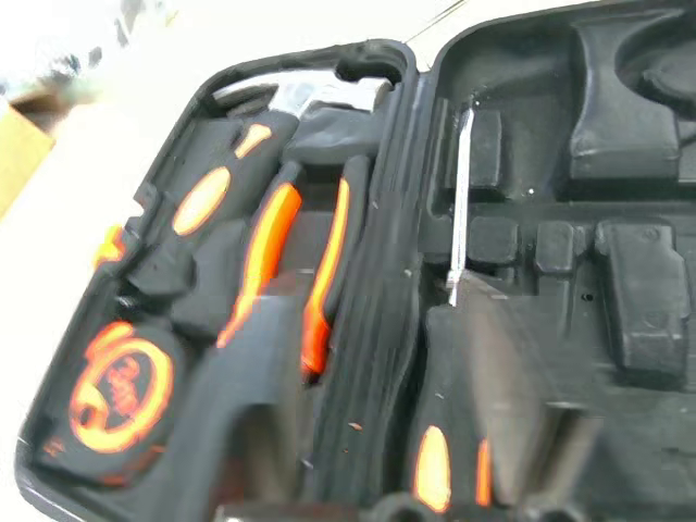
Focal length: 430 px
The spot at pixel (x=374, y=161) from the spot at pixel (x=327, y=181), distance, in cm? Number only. 2.7
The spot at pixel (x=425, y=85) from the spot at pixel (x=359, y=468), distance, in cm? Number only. 16.4
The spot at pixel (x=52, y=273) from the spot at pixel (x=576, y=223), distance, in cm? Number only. 31.2
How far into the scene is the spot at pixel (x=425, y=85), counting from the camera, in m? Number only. 0.200
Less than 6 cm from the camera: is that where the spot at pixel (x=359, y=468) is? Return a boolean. false
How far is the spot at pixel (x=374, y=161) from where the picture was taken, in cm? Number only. 19.7
